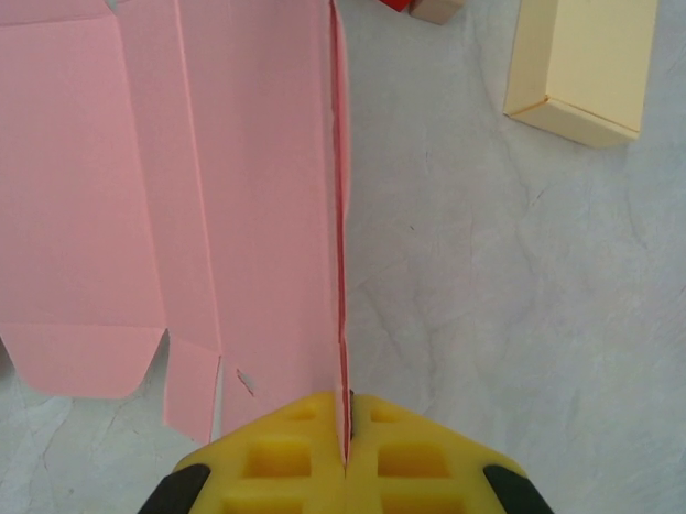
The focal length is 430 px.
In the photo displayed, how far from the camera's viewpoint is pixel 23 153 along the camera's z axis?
0.642 feet

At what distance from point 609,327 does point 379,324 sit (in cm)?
23.6

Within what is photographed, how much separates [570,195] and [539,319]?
11.6 centimetres

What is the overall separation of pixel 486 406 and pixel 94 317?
0.295 m

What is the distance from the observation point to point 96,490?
0.259 meters

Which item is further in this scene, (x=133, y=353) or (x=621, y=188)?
(x=621, y=188)

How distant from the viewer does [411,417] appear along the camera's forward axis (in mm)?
77

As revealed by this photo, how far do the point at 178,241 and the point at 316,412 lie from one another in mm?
136

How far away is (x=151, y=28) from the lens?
0.165 meters

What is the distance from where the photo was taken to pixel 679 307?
436mm

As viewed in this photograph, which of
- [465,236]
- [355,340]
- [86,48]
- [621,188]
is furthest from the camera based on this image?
[621,188]

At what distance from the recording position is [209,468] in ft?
0.204

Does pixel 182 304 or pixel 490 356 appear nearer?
pixel 182 304

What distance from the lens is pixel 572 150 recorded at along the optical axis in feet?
1.272

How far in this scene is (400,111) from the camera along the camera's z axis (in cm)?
33.0

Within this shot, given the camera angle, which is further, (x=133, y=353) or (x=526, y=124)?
(x=526, y=124)

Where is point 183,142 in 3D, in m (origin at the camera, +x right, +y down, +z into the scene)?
(-0.064, -0.046, 0.171)

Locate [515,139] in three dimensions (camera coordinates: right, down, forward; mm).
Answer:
(147, -100, 367)

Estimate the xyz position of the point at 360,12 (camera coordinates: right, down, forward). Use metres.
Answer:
(0.013, -0.181, 0.319)

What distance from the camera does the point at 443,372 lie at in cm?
34.2

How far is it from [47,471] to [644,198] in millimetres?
529

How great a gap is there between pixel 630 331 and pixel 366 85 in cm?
33.9

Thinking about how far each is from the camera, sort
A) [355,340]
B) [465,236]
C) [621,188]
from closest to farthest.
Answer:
[355,340], [465,236], [621,188]
